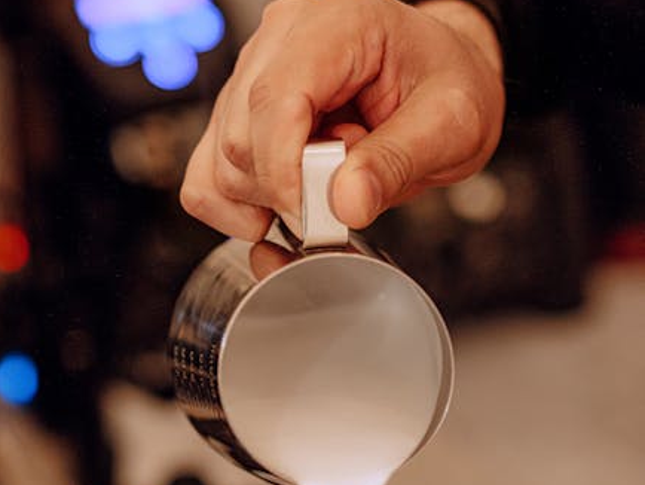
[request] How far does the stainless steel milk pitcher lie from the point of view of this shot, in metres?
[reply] 0.656
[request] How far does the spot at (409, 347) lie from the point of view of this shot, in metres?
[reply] 0.666
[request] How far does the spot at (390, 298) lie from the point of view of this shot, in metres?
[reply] 0.657
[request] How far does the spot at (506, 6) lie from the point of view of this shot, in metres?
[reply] 0.729
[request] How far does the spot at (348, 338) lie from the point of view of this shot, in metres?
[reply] 0.661
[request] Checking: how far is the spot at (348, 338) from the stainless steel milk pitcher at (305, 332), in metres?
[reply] 0.015
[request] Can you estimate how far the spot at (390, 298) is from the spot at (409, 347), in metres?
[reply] 0.019
